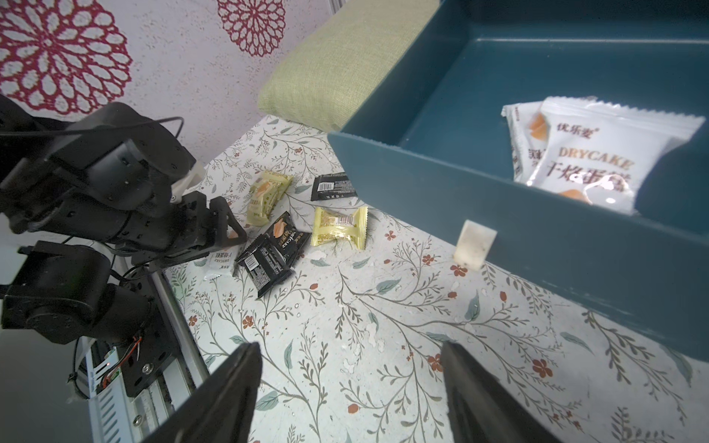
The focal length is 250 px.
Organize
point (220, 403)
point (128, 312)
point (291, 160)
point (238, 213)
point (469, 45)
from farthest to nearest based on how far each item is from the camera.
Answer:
1. point (291, 160)
2. point (238, 213)
3. point (128, 312)
4. point (469, 45)
5. point (220, 403)

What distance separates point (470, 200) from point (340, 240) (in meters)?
0.261

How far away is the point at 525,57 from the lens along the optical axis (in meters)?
0.211

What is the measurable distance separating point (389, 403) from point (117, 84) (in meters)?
0.685

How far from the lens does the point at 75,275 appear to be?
10.58 inches

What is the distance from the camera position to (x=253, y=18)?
59.3 cm

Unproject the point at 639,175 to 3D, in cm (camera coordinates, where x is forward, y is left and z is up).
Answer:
(11.2, -12.4, 1.9)

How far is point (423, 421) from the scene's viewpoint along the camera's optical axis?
231mm

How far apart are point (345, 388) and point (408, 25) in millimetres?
451

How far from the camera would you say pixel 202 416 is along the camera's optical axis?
2.49 inches

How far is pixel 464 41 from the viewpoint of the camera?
233mm

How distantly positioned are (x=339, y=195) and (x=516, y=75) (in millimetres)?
260

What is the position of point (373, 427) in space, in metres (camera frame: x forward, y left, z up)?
(0.238, -0.017, -0.178)

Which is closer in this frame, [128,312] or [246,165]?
[128,312]

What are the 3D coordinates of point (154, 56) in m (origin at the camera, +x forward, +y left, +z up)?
(0.495, 0.408, 0.313)

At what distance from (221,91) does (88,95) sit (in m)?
0.243

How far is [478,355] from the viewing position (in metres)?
0.246

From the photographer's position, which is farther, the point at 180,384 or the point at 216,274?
the point at 216,274

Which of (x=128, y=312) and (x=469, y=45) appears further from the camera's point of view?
(x=128, y=312)

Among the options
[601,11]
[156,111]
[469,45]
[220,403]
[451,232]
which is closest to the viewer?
[220,403]

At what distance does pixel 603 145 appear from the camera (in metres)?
0.120

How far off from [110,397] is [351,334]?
1.079 feet

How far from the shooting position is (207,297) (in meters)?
0.372
